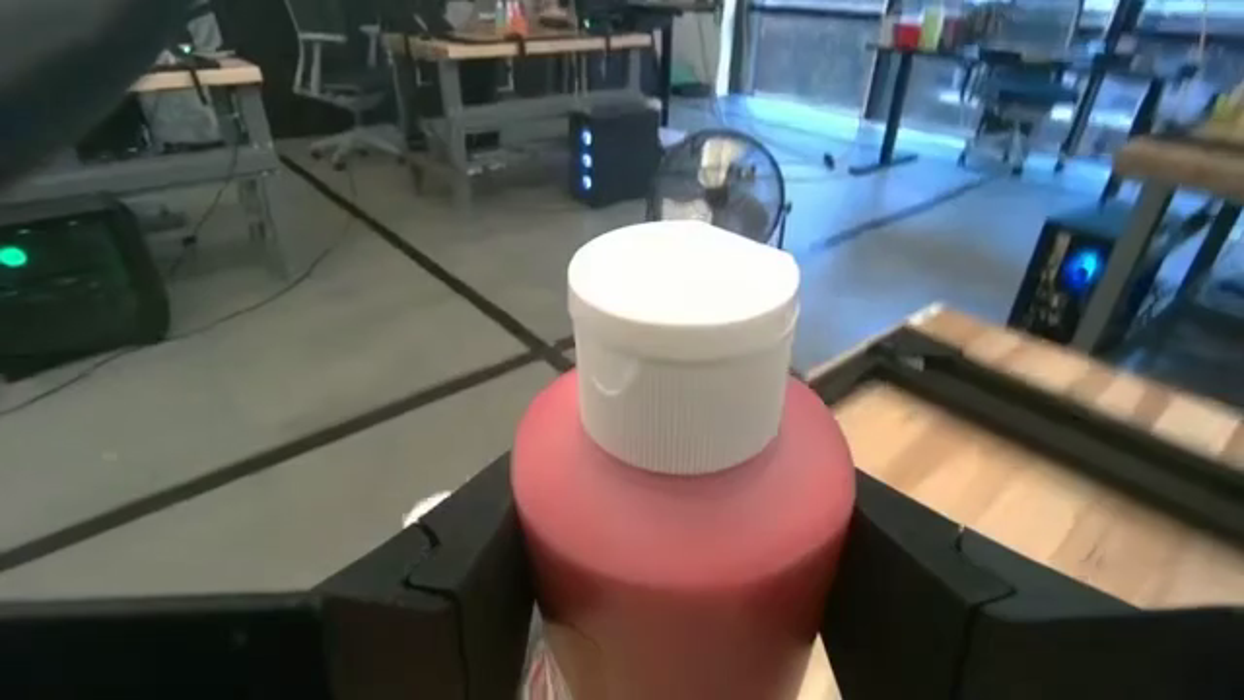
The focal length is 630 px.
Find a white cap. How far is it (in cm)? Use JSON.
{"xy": [685, 341], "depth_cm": 6.3}
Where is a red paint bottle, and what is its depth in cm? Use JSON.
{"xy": [681, 496], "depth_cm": 7.3}
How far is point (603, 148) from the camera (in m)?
3.294
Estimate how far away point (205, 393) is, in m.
1.987
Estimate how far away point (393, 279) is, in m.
2.706
